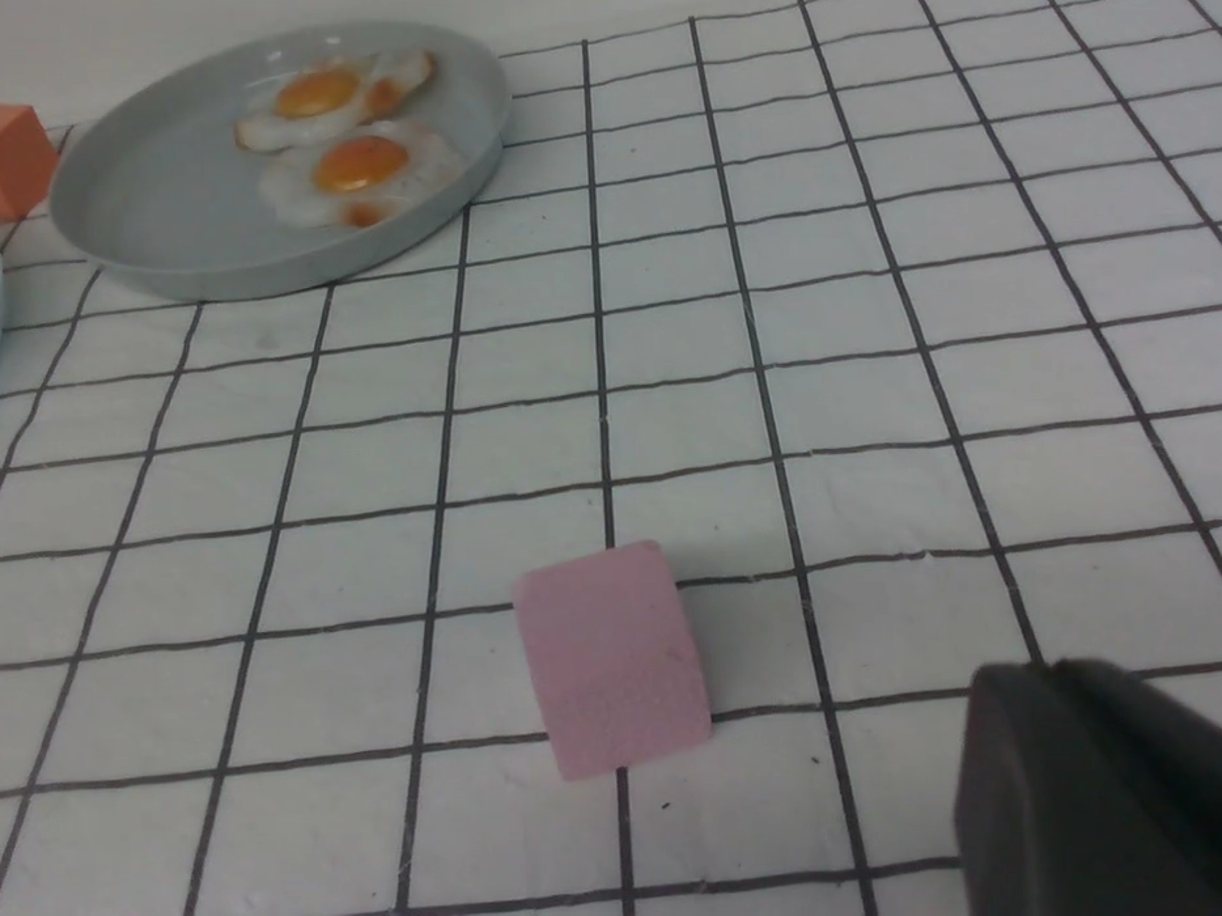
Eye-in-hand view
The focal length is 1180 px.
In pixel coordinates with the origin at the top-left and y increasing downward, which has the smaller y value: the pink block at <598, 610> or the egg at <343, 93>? the egg
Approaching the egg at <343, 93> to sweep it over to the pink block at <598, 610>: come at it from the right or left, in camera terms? left
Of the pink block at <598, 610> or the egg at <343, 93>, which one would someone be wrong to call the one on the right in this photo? the egg
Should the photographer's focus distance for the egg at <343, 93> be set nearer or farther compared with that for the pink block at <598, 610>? farther
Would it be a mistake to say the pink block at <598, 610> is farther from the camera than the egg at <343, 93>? yes
